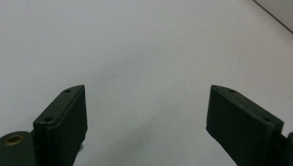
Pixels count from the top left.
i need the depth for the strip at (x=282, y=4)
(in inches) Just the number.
8.1
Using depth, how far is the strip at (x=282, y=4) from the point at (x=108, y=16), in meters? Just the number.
0.179
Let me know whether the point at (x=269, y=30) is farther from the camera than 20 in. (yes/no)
no
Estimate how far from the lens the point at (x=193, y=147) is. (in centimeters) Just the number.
14.6
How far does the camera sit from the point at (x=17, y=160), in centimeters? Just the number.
5.2
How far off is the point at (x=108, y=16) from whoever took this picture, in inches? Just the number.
8.4
